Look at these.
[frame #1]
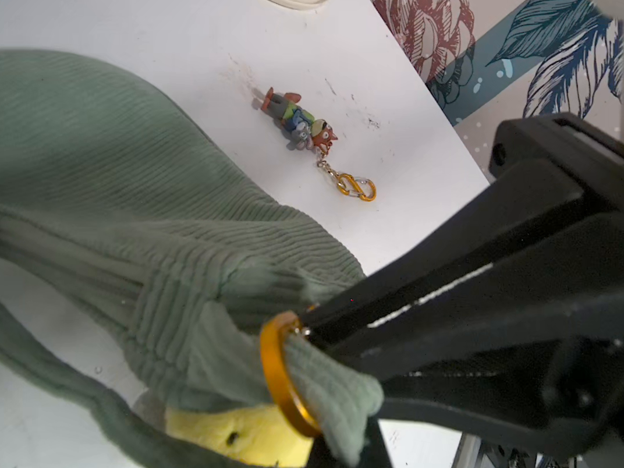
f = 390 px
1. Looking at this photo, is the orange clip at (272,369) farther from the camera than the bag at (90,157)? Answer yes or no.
No
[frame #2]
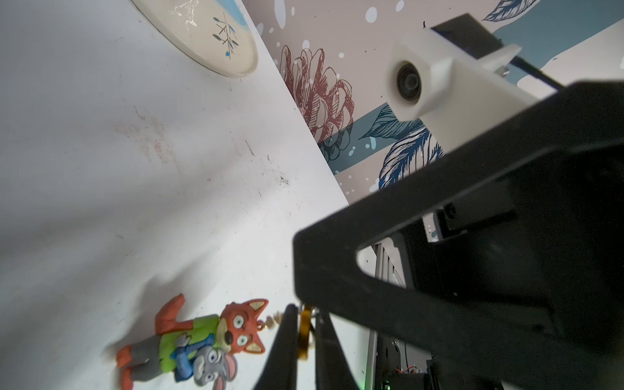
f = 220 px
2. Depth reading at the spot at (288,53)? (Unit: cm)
Around 51.1 centimetres
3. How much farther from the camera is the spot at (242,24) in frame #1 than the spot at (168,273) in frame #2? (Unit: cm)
23.9 centimetres
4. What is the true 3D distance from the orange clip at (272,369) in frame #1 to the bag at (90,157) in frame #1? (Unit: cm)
Around 21.8 centimetres
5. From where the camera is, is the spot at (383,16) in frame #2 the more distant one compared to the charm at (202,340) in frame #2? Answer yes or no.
Yes
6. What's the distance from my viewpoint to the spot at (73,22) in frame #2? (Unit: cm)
Around 16.6 centimetres
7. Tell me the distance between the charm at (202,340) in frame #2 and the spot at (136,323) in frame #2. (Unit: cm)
Around 4.6 centimetres
